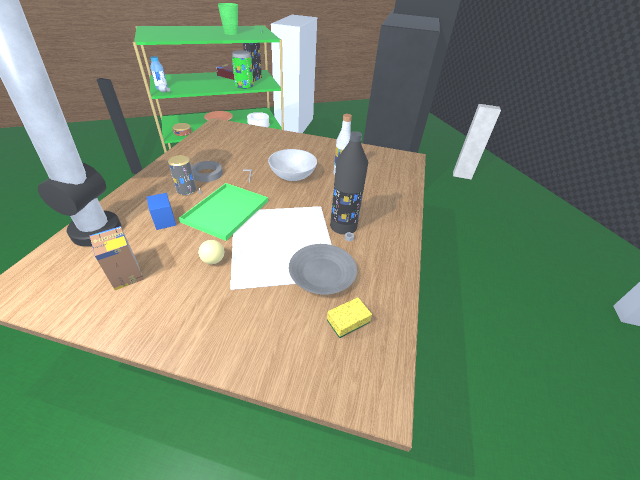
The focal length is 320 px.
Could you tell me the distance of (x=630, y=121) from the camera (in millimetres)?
2064

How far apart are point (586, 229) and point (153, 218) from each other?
2711 mm

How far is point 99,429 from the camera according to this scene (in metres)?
1.21

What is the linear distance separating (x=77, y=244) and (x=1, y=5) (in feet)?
1.84

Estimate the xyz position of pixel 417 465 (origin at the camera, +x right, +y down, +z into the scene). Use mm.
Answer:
(354, 819, 1180)

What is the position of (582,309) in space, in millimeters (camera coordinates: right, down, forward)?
(1418, 375, 1754)

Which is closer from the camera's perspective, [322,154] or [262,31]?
[322,154]

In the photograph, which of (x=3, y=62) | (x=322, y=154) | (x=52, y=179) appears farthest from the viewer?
(x=322, y=154)

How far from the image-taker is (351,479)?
1.14 metres

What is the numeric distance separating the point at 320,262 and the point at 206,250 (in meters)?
0.31

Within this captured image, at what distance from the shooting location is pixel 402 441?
1.968 ft

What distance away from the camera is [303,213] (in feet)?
3.56

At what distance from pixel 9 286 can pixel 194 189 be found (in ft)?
1.80

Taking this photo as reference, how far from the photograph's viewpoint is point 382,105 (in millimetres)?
1717

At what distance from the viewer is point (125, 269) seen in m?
0.80

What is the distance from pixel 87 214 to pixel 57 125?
0.25 meters

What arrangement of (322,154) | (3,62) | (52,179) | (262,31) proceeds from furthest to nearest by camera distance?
1. (262,31)
2. (322,154)
3. (52,179)
4. (3,62)

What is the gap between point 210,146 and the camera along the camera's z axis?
1396 mm

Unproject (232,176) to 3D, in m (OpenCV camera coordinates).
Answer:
(-0.332, -0.241, 1.231)

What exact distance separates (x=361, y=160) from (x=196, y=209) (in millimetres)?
564

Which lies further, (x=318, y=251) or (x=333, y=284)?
(x=318, y=251)

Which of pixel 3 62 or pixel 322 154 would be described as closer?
pixel 3 62

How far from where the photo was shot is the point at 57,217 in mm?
2067
